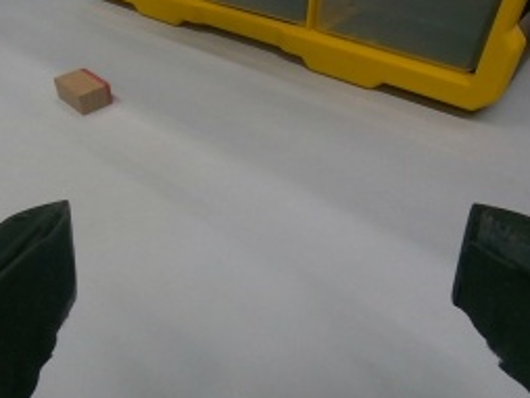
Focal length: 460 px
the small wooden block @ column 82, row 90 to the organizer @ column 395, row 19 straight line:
20.8 cm.
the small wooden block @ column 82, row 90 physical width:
3.2 cm.
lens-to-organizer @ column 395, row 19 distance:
28.9 cm.
